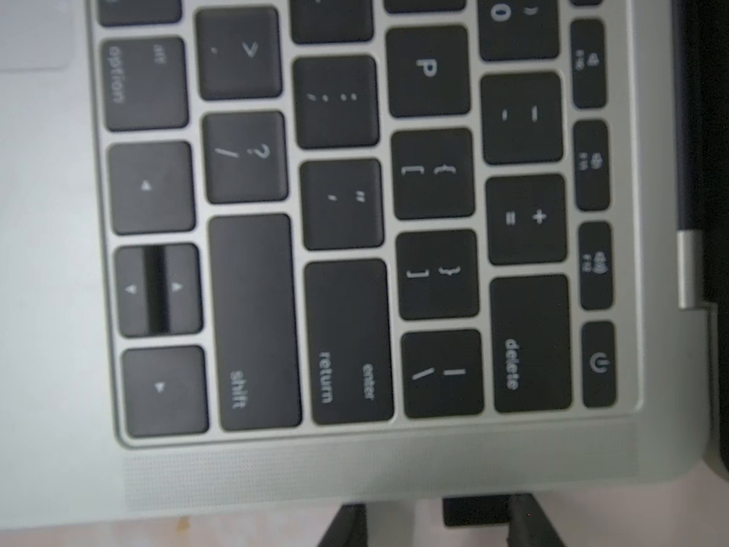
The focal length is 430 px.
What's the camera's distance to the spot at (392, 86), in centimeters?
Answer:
8.7
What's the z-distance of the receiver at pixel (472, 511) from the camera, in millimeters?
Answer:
92
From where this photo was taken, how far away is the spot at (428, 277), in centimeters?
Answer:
8.8
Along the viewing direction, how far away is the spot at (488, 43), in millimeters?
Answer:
84
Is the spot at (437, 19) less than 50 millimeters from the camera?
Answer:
No.
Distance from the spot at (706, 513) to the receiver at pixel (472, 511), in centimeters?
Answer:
5.8
